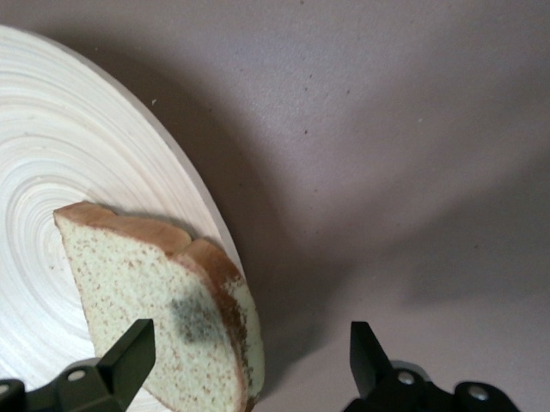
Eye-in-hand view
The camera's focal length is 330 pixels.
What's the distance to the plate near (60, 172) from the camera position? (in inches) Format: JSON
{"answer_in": 8.0}
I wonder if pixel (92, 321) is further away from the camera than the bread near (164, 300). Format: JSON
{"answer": true}
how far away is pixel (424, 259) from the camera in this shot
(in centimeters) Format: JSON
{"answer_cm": 15.5}
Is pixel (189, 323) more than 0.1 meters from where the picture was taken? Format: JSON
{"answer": true}
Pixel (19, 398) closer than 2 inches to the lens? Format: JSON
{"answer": false}
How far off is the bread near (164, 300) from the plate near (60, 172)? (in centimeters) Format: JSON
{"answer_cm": 11.6}
